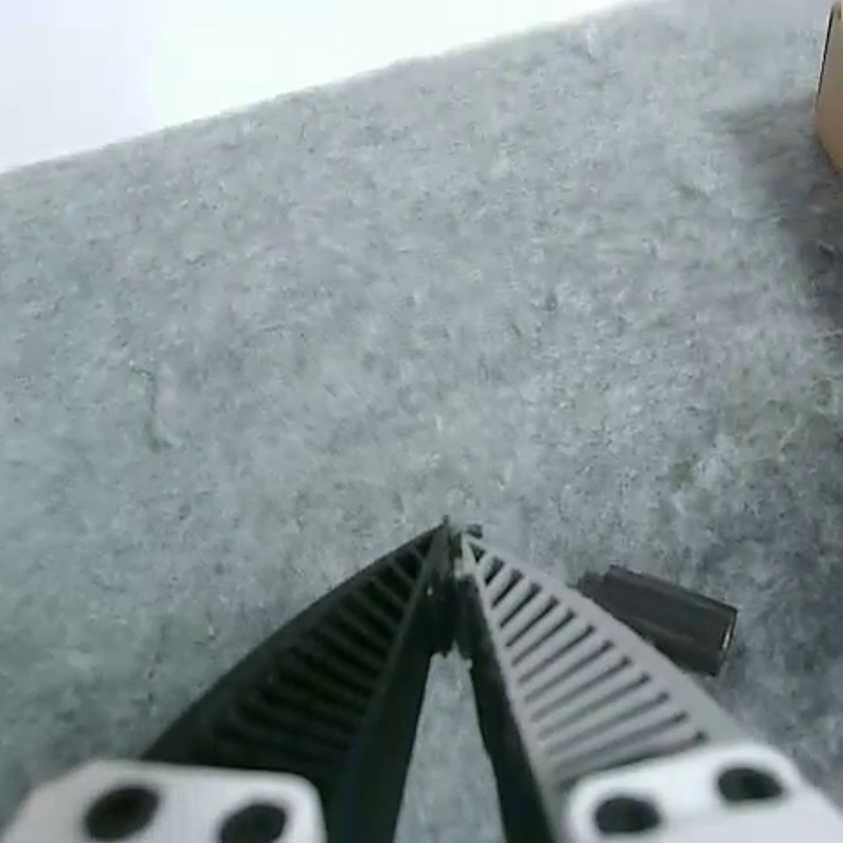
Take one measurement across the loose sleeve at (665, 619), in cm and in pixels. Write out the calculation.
Physical size ≈ 4.3 cm
Opposite edges: (579, 585), (729, 645)
Size in the image = √((729 - 579)² + (645 - 585)²) = 162 px
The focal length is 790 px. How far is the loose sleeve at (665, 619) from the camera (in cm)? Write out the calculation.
Distance = focal length · physical size / size in the image = 790 · 4.3 / 162 = 21.0 cm
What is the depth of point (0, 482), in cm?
27.2
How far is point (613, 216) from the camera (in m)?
0.306
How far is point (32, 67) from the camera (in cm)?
37.4
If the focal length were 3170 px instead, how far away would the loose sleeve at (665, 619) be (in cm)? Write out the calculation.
Distance = focal length · physical size / size in the image = 3170 · 4.3 / 162 = 84.1 cm
